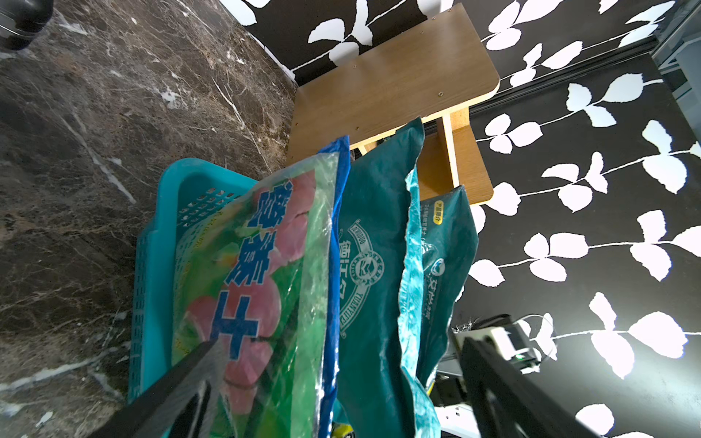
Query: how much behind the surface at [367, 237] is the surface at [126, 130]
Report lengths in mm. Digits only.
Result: 86
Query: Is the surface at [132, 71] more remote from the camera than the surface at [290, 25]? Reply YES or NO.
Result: NO.
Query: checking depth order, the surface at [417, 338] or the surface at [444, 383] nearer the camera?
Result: surface at [417, 338]
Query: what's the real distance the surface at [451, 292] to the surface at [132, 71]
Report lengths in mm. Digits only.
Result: 401
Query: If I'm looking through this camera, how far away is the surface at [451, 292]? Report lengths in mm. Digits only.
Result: 217
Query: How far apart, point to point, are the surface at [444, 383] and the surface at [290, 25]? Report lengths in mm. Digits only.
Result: 680
